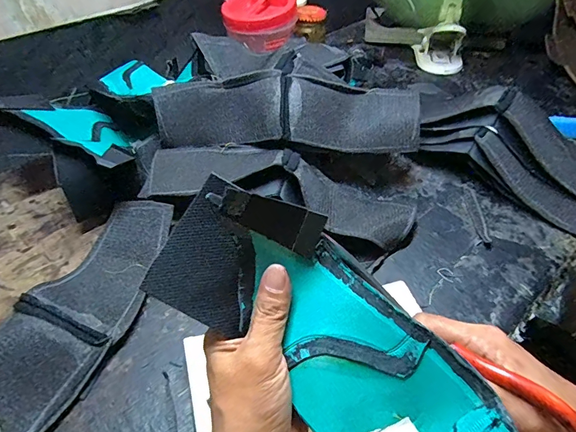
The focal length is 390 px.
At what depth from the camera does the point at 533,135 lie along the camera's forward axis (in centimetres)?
47.2

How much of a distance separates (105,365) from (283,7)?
583 mm

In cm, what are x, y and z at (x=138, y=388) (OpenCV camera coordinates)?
(-13.4, 15.5, 35.1)

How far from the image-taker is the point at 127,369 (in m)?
0.36

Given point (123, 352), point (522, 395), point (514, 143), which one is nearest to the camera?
point (522, 395)

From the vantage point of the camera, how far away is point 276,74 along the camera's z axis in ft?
1.55

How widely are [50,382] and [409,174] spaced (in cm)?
47.6

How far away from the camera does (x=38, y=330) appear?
0.35m

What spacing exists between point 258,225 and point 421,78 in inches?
24.71

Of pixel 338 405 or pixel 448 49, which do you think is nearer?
pixel 338 405

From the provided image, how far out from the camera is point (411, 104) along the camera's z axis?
47.2 cm

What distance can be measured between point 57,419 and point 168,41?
0.56m

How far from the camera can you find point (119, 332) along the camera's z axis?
1.227 ft

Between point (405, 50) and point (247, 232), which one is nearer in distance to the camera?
point (247, 232)

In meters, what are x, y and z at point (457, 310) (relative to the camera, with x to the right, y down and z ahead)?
(0.172, 0.096, 0.399)

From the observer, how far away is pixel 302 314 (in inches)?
9.59

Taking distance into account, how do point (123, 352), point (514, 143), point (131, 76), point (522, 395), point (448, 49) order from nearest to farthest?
point (522, 395) → point (123, 352) → point (514, 143) → point (131, 76) → point (448, 49)

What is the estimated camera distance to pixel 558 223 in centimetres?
46.6

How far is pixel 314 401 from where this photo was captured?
0.731ft

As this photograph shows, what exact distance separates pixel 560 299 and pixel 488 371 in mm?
996

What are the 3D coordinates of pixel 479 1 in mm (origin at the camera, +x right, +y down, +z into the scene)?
(369, -414, 757)

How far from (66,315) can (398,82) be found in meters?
0.64

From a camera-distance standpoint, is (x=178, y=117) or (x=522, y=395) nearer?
(x=522, y=395)
